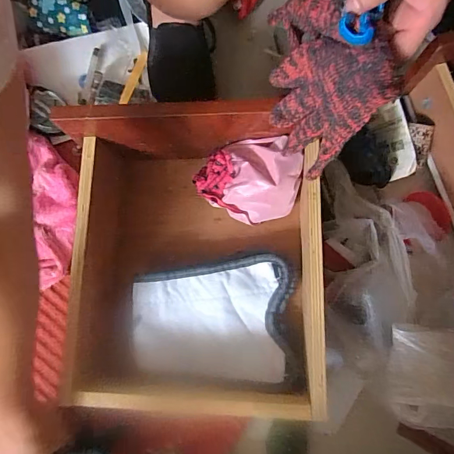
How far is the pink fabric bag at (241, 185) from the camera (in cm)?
45.7
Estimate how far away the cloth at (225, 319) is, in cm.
44.5
